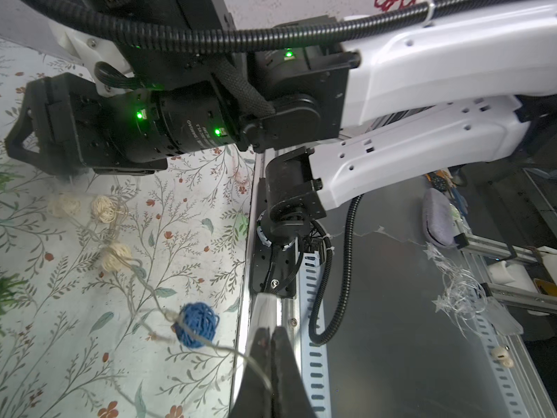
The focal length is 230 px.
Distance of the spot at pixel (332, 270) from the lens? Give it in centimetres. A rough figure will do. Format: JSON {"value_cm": 40}
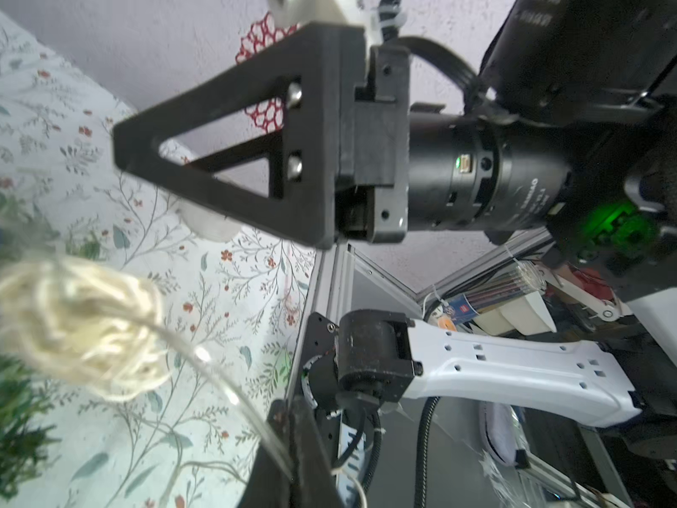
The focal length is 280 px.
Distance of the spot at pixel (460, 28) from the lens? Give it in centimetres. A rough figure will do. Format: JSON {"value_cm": 40}
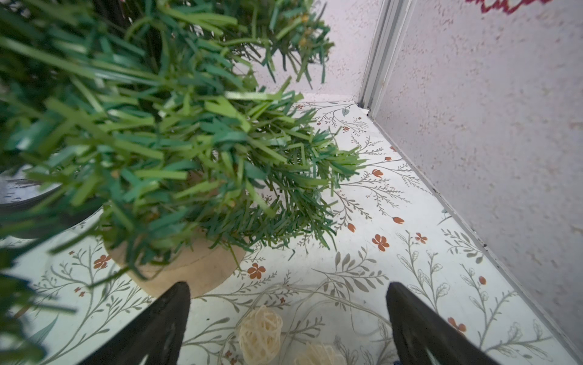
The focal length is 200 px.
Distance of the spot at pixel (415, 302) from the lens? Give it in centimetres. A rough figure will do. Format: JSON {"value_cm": 8}
